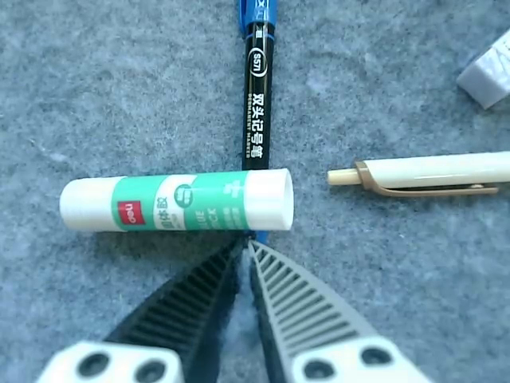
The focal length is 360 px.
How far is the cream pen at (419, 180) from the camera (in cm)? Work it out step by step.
Real size ≈ 1.4 cm
Opposite edges: (418, 157), (420, 195)
Apparent size = √((420 − 418)² + (195 − 157)²) = 38 px
Depth = focal length × real size ÷ apparent size = 360 × 1.4 ÷ 38 = 13.3 cm
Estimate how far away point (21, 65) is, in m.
0.16
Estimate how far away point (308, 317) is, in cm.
8.8
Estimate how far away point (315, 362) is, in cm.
7.2
